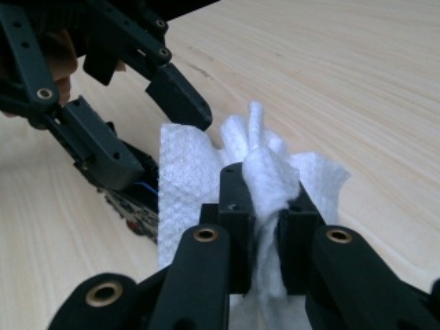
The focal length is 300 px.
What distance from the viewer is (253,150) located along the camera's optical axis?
97mm

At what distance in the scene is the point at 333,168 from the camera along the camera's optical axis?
111mm

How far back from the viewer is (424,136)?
218mm

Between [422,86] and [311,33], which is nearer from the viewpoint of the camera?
[422,86]

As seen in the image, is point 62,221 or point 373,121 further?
point 373,121

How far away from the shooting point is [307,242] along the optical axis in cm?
7.5

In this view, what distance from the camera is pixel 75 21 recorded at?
0.521ft

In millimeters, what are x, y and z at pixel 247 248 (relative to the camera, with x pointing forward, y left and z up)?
(75, -7, -21)

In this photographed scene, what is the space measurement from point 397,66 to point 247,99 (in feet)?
0.495

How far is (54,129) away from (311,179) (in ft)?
0.343

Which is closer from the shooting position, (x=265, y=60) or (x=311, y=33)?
(x=265, y=60)

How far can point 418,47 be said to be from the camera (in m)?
0.304

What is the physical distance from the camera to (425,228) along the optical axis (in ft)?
0.554

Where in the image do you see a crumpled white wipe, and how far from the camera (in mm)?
(189, 170), 119 mm

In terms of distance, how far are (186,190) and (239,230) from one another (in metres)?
0.045

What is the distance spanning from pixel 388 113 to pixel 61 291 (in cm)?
26.9

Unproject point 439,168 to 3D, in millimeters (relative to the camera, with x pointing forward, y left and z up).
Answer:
(196, -147, -2)

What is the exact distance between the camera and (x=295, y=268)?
76mm
